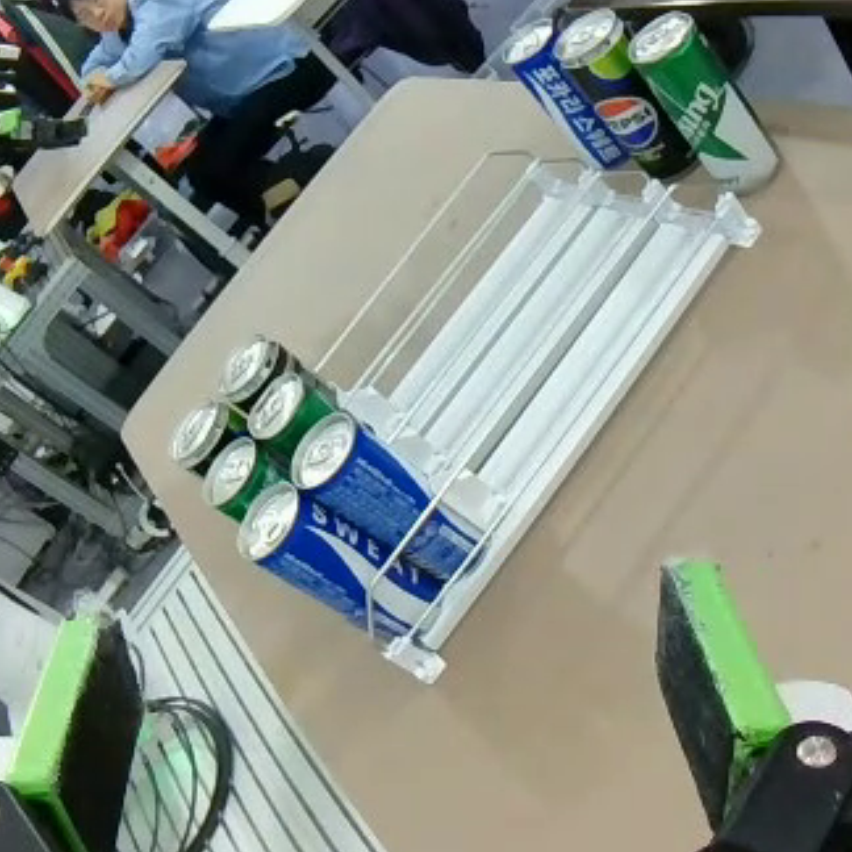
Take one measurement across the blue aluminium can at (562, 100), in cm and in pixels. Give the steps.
Actual size ≈ 13.6 cm
Edges: (521, 29), (601, 166)
Size in pixels = √((601 - 521)² + (166 - 29)²) = 159 px
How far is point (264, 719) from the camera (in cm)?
88.3
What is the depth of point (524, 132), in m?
0.927
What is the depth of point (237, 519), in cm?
60.2
